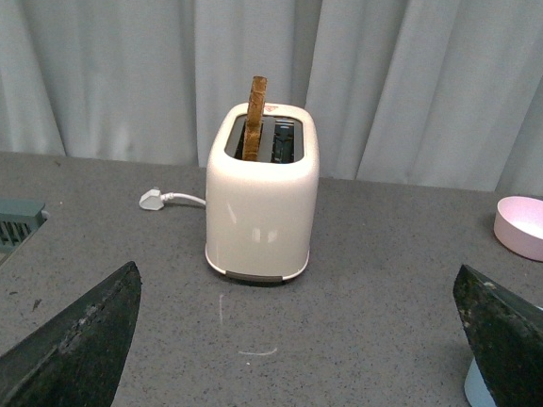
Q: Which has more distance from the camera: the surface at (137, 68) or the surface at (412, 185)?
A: The surface at (412, 185).
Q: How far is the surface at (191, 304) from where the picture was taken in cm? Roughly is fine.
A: About 44 cm.
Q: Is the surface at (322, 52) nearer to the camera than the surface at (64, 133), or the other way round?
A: The surface at (322, 52).
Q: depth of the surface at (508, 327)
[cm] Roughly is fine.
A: 8 cm.
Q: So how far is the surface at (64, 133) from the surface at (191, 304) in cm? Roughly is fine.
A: It comes to 49 cm.
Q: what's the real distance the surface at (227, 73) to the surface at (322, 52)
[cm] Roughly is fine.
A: Estimated: 16 cm.
